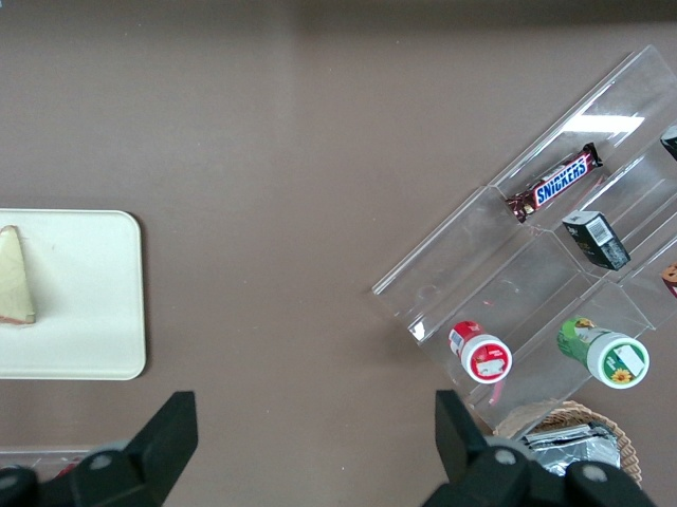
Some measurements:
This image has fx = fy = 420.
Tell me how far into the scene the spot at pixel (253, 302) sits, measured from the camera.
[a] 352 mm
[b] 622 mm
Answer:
[b] 622 mm
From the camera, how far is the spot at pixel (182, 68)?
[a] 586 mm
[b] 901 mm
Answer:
[a] 586 mm
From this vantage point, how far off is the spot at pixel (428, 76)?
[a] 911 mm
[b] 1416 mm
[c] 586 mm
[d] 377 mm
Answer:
[c] 586 mm
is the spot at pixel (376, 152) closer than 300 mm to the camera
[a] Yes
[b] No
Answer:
[b] No
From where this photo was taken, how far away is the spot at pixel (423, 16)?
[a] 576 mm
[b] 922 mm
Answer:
[a] 576 mm
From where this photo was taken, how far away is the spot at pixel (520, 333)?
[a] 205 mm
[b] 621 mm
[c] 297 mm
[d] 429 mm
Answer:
[b] 621 mm
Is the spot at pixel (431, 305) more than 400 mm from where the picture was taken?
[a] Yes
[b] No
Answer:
[a] Yes
